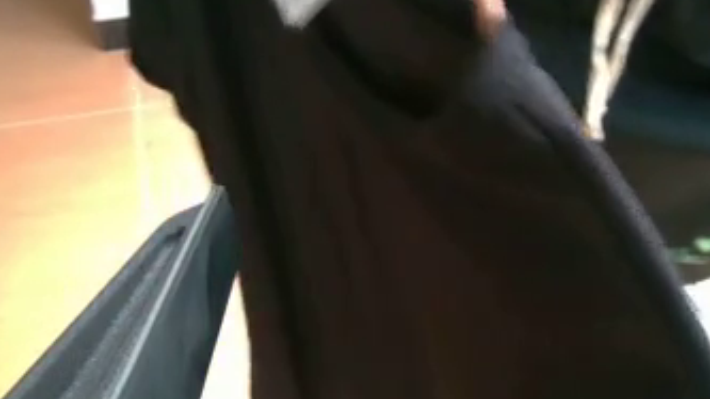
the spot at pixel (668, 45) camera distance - 0.48 m
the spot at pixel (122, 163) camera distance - 1.64 m
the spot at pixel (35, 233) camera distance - 1.49 m
